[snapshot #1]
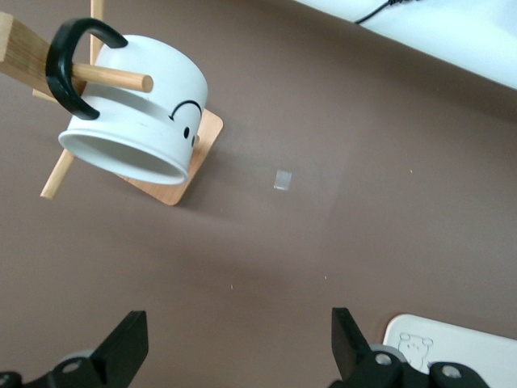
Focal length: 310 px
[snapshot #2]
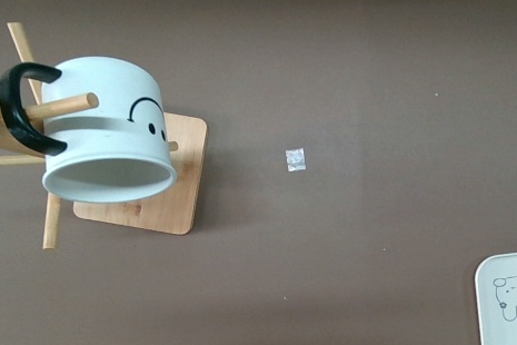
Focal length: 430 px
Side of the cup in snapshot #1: left.
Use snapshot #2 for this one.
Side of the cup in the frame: left.
